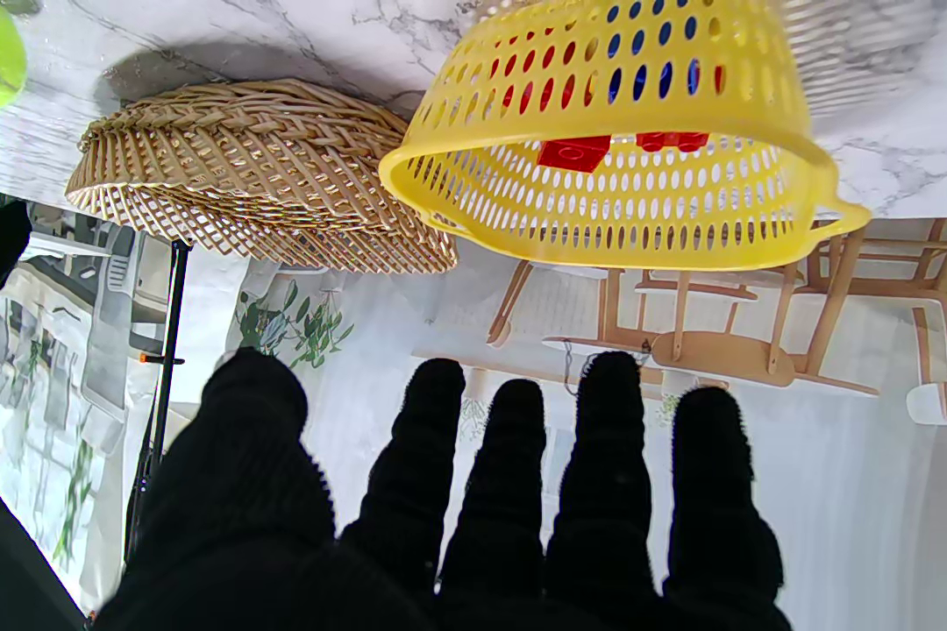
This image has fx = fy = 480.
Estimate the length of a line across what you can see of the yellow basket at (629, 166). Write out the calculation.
Physical span ≈ 12.4 cm
Opposite edges: (405, 135), (810, 135)
Span in the image = 810 - 405 = 405 px
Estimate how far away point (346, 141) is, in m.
0.254
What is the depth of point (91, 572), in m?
1.631
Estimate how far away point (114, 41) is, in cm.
25.0
